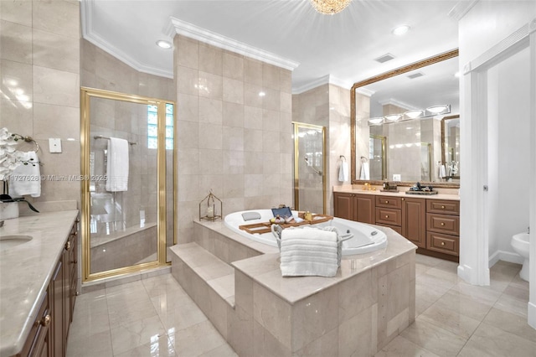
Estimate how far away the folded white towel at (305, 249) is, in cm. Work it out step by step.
Opposite edges: (279, 252), (337, 252)
True size ≈ 31.4 cm
Size in the image = 337 − 279 = 58 px
Focal length ≈ 250 px
Depth = focal length × true size ÷ size in the image = 250 × 31.4 ÷ 58 = 135.3 cm
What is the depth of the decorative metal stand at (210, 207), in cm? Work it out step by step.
Opposite edges: (210, 190), (210, 220)
True size ≈ 36.9 cm
Size in the image = 220 − 190 = 30 px
Depth = focal length × true size ÷ size in the image = 250 × 36.9 ÷ 30 = 307.5 cm
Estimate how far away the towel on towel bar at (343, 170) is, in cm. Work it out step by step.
Opposite edges: (342, 159), (342, 182)
True size ≈ 38.9 cm
Size in the image = 182 − 159 = 23 px
Depth = focal length × true size ÷ size in the image = 250 × 38.9 ÷ 23 = 422.8 cm
